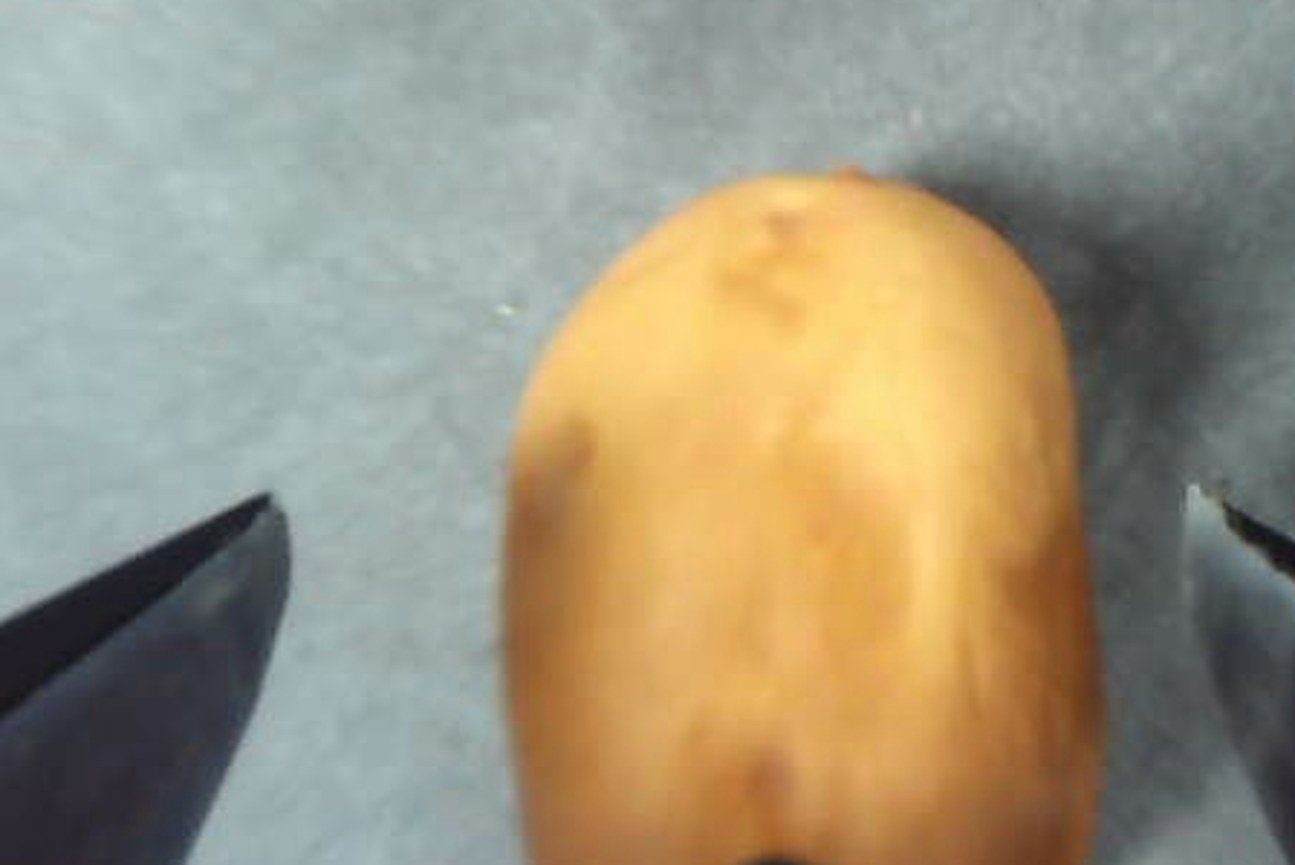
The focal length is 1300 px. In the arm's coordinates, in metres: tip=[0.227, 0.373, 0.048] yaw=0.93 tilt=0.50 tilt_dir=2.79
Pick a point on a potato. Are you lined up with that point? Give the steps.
Potato: pixel (805, 635)
Spot straight below the gripper: (759, 528)
Gap right in the picture ≈ 0.007 m
Gap up in the picture ≈ -0.006 m
Picture right, in the arm's axes = (cos(yaw), sin(yaw)) = (cos(0.93), sin(0.93)) = (0.598, 0.802)
Picture up, in the arm's axes = (-sin(yaw), cos(yaw)) = (-0.802, 0.598)
Move = gap right × picture right + gap up × picture up = 0.007 × (0.598, 0.802) + (-0.006) × (-0.802, 0.598) = (0.009, 0.002) m
Goal = tip + move = (0.227, 0.373) + (0.009, 0.002) = (0.236, 0.375) m
Distance to move = √(0.009² + 0.002²) = 0.009 m
Lined up (within 0.02 m)? 0.009 < 0.02, so yes
